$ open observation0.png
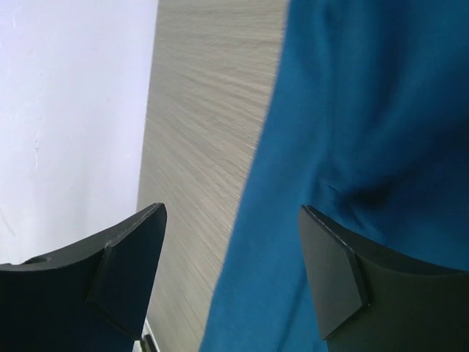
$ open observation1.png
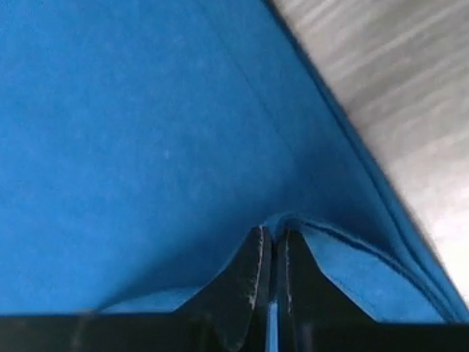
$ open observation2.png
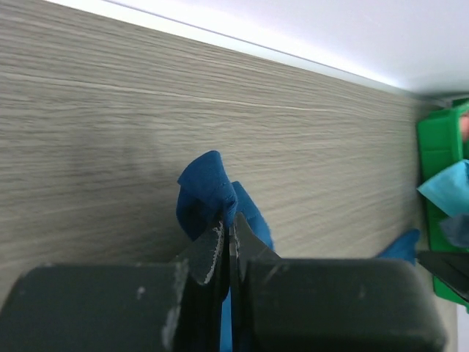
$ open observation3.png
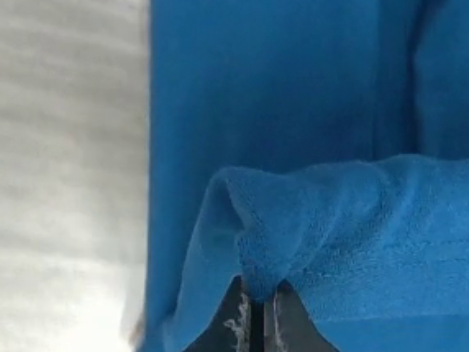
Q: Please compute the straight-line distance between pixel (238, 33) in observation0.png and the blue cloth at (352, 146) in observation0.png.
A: Approximately 170 millimetres.
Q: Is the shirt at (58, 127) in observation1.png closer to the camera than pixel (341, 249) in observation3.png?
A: No.
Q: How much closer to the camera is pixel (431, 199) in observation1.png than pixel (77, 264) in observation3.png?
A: 101 millimetres.
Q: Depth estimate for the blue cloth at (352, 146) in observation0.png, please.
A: Approximately 177 millimetres.
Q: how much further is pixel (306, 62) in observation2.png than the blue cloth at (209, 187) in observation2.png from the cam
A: Approximately 151 millimetres.
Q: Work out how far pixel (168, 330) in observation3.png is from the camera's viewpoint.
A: Approximately 259 millimetres.
